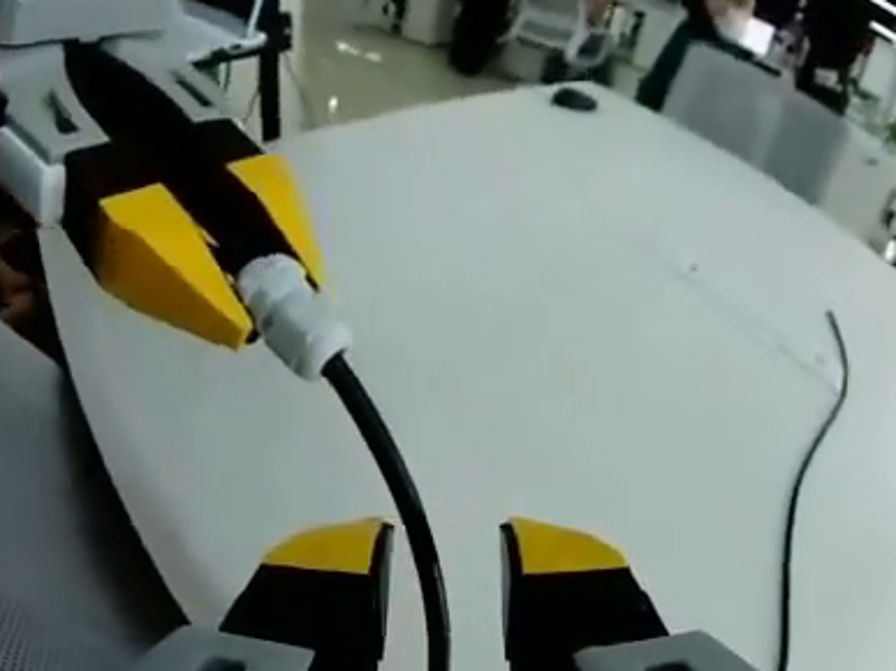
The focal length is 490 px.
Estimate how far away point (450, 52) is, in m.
3.472
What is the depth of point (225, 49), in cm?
50.0
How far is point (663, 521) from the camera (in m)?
0.292
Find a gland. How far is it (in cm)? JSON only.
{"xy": [290, 311], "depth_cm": 10.7}
